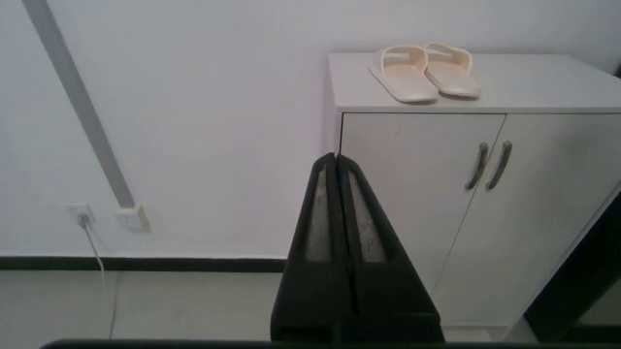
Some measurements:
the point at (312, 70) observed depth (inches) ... 24.2
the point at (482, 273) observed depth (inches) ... 24.2
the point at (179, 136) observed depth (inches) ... 27.2
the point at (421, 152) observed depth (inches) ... 17.3
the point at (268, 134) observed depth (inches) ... 27.3
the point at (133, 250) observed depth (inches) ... 35.5
